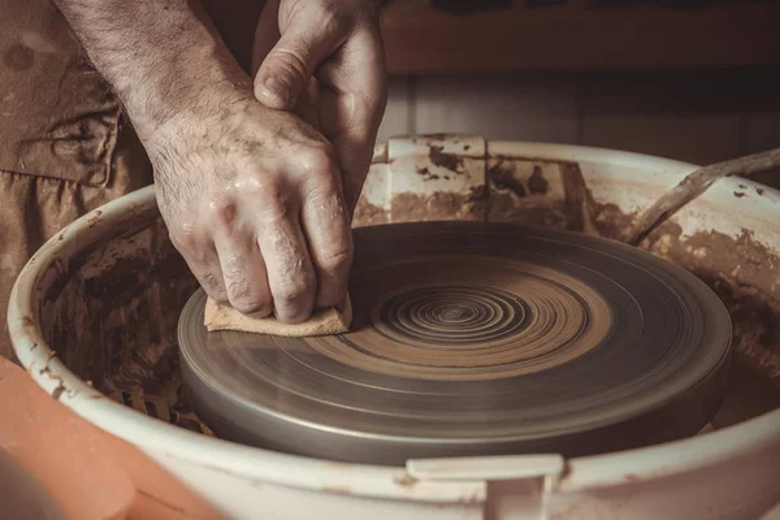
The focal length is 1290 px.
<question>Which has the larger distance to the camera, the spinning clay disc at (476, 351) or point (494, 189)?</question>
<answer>point (494, 189)</answer>
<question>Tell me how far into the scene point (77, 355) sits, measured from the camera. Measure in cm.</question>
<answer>79.1 cm</answer>
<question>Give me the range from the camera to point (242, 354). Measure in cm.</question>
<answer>69.7 cm</answer>
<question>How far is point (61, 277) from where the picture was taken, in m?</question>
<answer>0.781 m</answer>
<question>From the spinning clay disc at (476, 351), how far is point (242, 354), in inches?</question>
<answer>5.0 in</answer>
